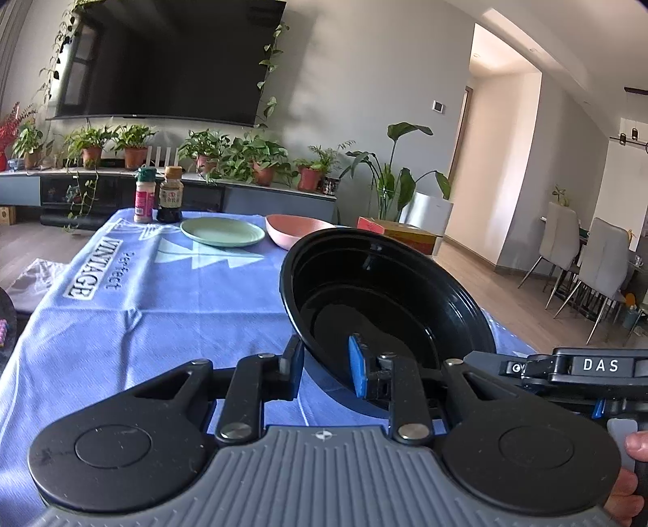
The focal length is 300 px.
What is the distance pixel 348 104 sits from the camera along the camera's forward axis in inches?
65.30

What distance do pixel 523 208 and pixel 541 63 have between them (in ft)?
4.71

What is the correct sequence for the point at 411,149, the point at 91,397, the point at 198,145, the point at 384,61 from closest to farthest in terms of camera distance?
the point at 91,397, the point at 198,145, the point at 384,61, the point at 411,149

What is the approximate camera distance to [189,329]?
8.68 inches

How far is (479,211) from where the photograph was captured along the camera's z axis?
2.70m

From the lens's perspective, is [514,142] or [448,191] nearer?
[448,191]

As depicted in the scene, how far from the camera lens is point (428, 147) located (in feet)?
6.20

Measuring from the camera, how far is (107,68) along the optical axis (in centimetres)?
111.8

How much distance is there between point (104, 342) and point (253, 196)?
4.787 ft

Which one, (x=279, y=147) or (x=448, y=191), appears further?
(x=448, y=191)

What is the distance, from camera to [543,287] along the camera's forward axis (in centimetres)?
240.9

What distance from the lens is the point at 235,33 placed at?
4.092ft

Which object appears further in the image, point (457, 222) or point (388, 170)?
point (457, 222)

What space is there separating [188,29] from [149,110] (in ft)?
1.72

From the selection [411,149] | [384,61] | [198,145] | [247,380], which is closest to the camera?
[247,380]

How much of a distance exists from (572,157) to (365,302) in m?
3.52

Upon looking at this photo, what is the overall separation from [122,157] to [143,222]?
1393mm

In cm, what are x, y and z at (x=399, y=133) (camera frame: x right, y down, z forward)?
(40.0, -71.8, 144.7)

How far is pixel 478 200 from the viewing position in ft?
8.86

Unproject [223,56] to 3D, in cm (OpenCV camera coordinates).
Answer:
(-54.6, -117.9, 129.8)

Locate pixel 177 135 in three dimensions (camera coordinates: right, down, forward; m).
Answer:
(-0.830, -0.777, 1.474)

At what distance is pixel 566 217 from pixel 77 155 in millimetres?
3247

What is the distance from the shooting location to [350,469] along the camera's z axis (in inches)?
1.92
